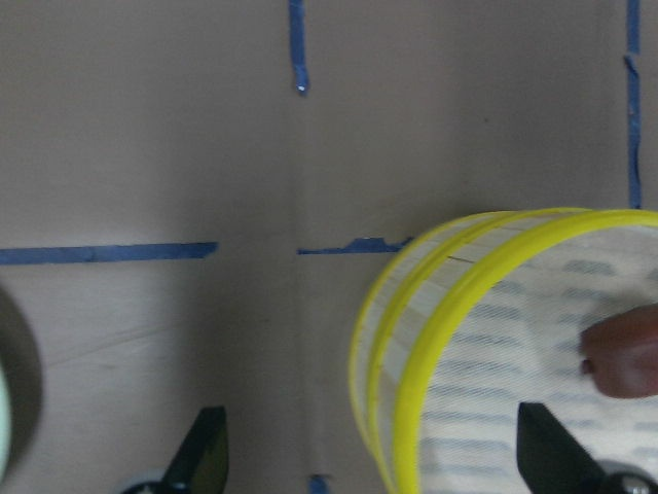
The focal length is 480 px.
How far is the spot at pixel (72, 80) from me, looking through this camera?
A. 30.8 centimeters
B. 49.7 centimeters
A.
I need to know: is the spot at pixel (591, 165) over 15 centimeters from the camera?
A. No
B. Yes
B.
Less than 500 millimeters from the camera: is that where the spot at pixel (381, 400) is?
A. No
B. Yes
B.
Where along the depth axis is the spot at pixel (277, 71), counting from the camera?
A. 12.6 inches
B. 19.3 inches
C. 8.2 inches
A.
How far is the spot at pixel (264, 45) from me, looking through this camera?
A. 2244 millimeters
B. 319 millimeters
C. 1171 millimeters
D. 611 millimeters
B.
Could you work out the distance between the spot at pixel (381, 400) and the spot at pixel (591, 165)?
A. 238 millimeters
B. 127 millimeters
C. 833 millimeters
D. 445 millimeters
A.
